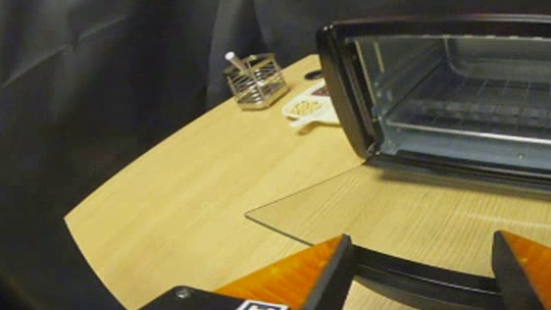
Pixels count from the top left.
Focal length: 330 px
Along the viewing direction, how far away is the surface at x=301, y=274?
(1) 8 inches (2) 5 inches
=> (2) 5 inches
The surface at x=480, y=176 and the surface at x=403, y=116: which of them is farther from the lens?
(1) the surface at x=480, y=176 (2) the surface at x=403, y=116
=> (2) the surface at x=403, y=116
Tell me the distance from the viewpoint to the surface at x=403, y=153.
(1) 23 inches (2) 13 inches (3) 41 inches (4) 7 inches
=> (2) 13 inches
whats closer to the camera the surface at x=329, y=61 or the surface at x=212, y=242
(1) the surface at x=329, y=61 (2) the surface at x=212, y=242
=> (1) the surface at x=329, y=61
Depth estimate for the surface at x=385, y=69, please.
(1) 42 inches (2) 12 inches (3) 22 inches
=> (2) 12 inches
